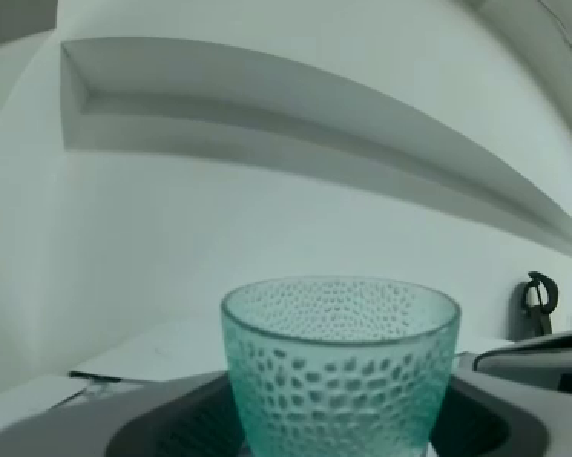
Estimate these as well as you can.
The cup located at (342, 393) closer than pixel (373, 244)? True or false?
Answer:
true
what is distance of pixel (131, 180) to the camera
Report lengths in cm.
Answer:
44.0 cm
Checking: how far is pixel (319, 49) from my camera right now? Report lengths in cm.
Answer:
40.7 cm
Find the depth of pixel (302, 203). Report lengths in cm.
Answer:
50.8 cm
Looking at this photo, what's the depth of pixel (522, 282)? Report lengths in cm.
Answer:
65.8 cm
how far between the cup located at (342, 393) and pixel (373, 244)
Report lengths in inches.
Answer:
20.7 in
